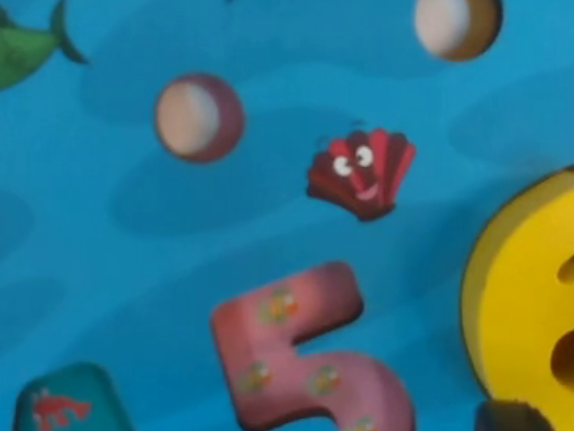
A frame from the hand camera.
If I drew a straight line from the spot at pixel (30, 252) to the spot at pixel (227, 25), how long would it be? (in m) Tell me briefly. Straight line: 0.04 meters.
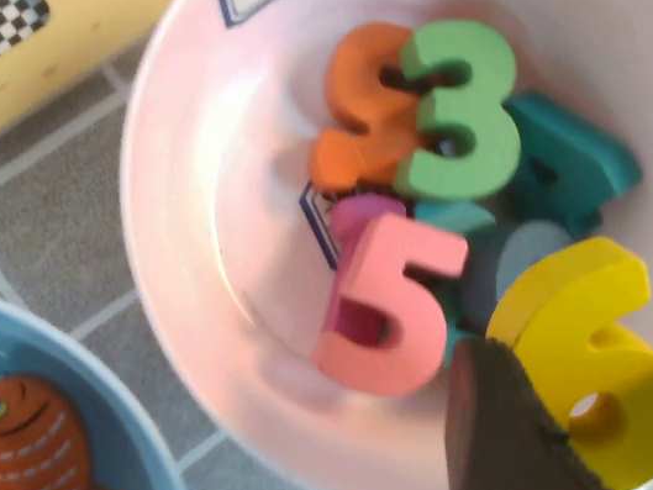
If I drew a straight line from the spot at pixel (506, 120) to the pink bowl at (188, 233), how long would it be? (in m) Tell me briefly. Straight line: 0.07 meters.
